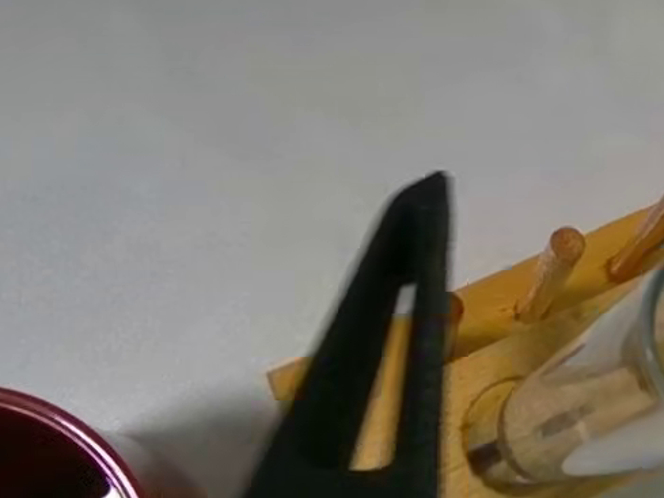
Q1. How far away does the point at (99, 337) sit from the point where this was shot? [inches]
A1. 10.5 inches or so.

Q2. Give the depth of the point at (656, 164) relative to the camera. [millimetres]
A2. It's roughly 266 millimetres from the lens.

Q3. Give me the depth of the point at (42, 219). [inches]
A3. It's 11.0 inches away.

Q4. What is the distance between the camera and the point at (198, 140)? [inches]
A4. Maybe 11.2 inches.

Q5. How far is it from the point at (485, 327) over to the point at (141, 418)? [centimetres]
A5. Roughly 9.9 centimetres.

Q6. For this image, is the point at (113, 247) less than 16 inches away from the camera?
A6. yes

